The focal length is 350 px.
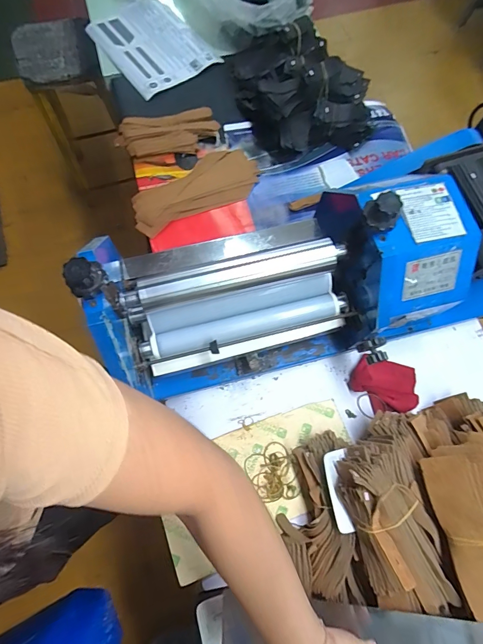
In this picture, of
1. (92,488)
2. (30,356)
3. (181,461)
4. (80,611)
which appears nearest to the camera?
(30,356)

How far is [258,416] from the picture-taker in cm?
58.3

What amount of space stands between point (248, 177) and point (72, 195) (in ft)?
3.694

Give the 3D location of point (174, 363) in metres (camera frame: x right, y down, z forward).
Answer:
(-0.098, 0.060, 0.512)

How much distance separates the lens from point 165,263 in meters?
0.550

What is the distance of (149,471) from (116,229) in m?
1.512

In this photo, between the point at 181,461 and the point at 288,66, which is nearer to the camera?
the point at 181,461

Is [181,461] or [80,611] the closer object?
[181,461]

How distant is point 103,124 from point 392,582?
182.1 centimetres

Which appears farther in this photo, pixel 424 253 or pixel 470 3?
pixel 470 3

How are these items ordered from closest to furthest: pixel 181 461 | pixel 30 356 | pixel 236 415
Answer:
pixel 30 356 → pixel 181 461 → pixel 236 415

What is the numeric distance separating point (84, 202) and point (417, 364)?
57.61 inches

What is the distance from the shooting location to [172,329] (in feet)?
1.671

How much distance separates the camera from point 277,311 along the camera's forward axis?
525 mm

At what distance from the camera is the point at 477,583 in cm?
40.7

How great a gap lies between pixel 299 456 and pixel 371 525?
127mm

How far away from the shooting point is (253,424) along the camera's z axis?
57.8 cm

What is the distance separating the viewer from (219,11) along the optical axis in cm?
78.8

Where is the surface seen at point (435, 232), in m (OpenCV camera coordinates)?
(0.249, -0.115, 0.452)

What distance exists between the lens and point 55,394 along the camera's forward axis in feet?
0.569

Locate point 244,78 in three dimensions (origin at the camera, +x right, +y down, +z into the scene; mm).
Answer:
(7, -534, 774)

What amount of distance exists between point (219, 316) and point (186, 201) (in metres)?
0.284

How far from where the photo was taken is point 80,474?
194 mm
